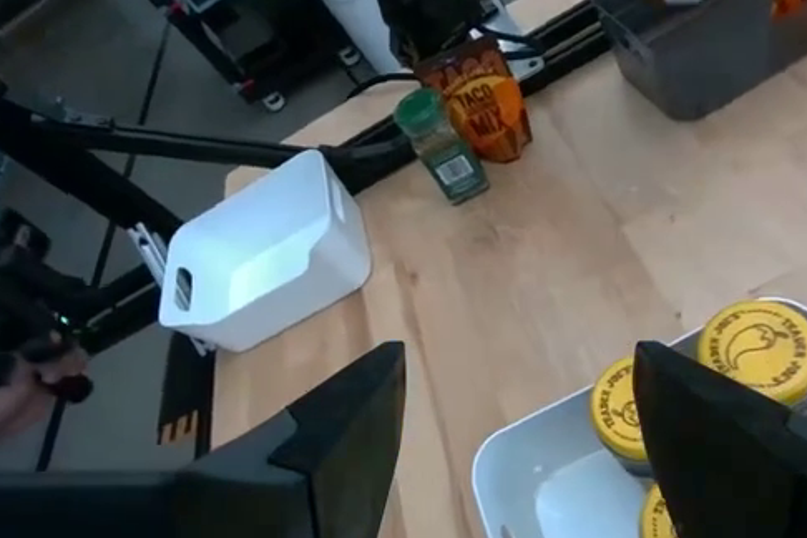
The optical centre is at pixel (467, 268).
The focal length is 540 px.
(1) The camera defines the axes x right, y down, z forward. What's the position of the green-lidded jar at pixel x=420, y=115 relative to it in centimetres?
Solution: [-4.1, -12.8, 44.4]
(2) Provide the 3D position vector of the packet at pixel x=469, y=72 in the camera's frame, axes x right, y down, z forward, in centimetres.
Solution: [-0.1, -17.0, 46.2]
